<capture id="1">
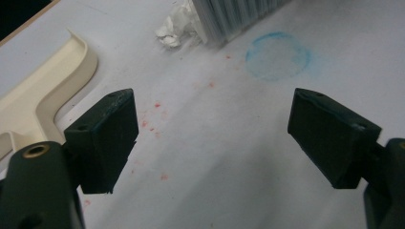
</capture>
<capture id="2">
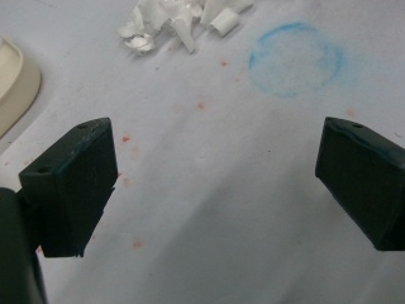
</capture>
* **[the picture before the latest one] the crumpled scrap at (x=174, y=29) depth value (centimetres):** 19.5
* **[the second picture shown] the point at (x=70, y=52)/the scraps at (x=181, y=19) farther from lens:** point at (x=70, y=52)
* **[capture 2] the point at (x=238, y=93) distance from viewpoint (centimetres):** 14.2
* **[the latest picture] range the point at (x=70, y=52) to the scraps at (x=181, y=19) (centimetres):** 10.1
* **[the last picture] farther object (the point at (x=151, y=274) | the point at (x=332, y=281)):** point at (x=151, y=274)
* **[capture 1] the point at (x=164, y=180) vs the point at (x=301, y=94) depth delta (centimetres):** 4.8
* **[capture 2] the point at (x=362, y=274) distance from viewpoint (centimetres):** 9.3
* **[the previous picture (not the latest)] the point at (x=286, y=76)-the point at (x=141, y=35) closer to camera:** point at (x=286, y=76)
